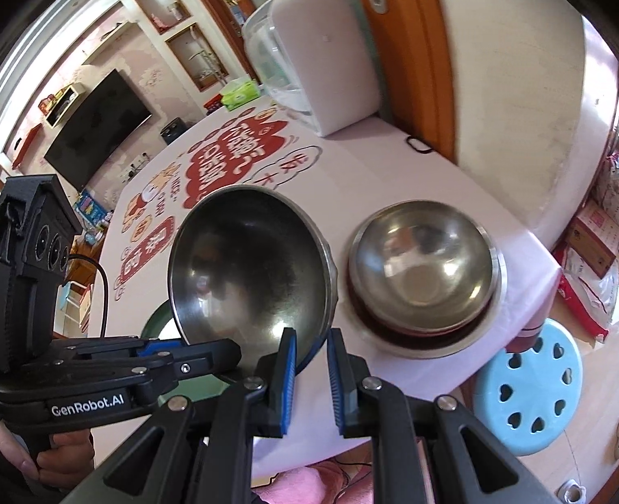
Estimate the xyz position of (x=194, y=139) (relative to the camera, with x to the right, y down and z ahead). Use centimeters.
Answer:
(-41.1, -41.2, 76.3)

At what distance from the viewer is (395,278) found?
198mm

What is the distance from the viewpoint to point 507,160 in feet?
0.70

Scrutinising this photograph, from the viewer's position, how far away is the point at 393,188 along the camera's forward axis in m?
0.32

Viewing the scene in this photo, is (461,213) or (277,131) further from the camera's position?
(277,131)

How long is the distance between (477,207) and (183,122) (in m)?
2.18

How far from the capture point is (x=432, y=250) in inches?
7.56

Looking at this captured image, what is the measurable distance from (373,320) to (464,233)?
0.349 ft

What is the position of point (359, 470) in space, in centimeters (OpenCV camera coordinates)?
(18.1, 78.4, 63.0)

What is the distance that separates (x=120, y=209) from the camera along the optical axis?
0.76 metres

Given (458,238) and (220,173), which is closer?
(458,238)

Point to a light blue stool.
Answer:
[533,397]

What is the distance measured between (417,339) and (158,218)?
0.61 metres

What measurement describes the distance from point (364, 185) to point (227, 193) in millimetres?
246

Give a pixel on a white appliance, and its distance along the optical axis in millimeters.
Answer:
(322, 71), 318 millimeters

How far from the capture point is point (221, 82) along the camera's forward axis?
1.61 m

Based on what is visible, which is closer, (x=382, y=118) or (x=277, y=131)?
(x=382, y=118)

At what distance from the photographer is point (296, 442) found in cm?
19.1

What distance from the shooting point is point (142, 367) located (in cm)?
8.2
